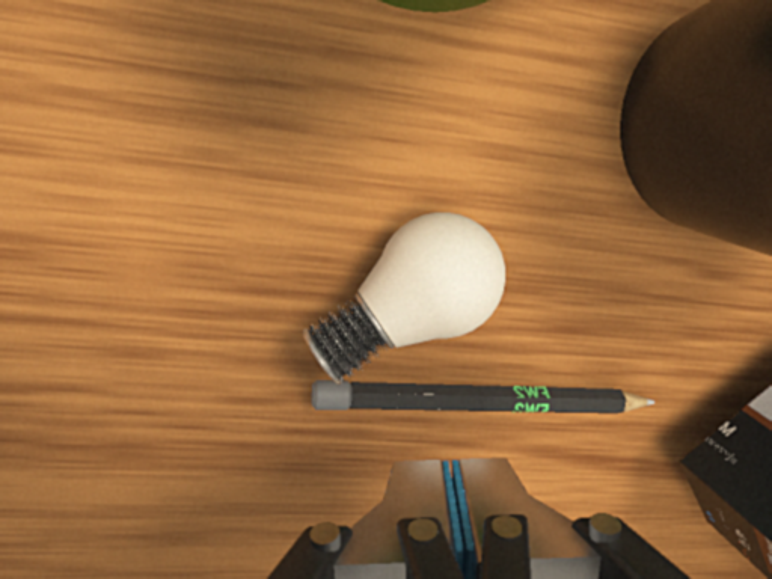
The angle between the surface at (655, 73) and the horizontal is 83°.
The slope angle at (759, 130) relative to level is 86°.
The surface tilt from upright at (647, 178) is 7°.
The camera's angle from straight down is 16°.
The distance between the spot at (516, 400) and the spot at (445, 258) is 6 centimeters.
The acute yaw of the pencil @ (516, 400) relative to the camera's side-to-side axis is 6°.
